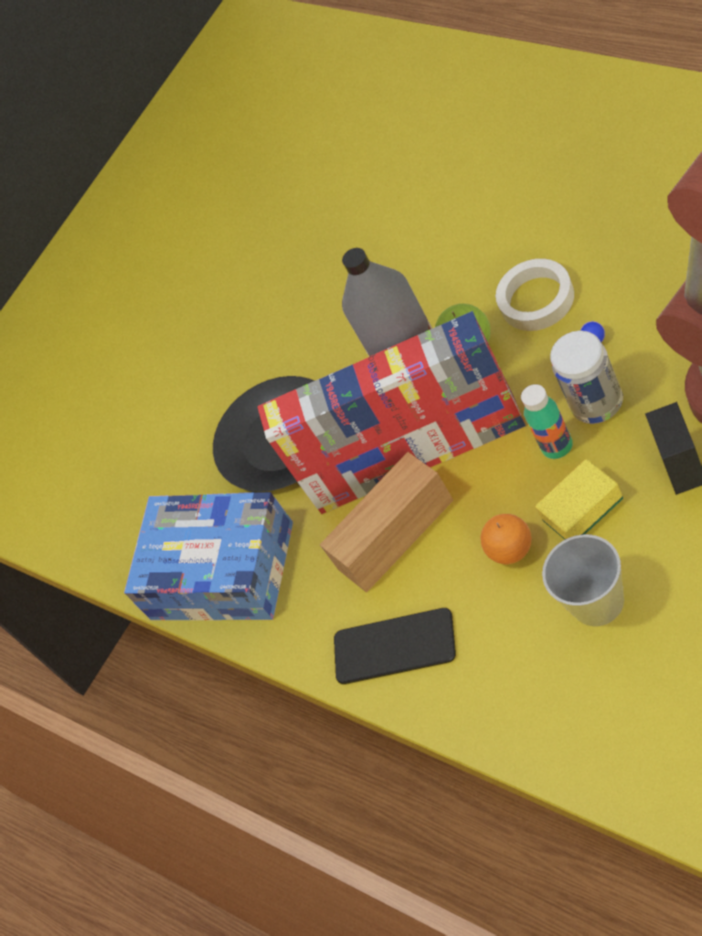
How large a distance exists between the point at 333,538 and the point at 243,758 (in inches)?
35.69

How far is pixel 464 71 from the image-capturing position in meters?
2.581

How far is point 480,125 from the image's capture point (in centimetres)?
251.1

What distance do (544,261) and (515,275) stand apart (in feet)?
0.142

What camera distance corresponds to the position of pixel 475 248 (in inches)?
94.06

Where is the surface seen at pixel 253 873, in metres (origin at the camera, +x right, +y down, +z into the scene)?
(-0.115, 0.478, 2.003)

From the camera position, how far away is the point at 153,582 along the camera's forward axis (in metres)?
2.176

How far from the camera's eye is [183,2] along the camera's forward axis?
9.170ft

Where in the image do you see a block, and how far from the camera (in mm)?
(387, 522), 2112 mm

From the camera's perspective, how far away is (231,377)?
242.0cm

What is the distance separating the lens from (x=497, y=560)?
207.5cm

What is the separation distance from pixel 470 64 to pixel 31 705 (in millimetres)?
1256

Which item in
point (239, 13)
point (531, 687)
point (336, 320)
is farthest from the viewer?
point (239, 13)

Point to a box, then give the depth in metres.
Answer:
(392, 412), 2.111 metres

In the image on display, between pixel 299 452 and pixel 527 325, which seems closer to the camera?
pixel 299 452

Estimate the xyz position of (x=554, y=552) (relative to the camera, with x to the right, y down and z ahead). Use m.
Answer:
(0.238, 0.099, 1.992)

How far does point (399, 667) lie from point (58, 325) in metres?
0.867

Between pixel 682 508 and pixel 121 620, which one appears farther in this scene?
pixel 121 620

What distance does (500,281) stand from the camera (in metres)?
2.310
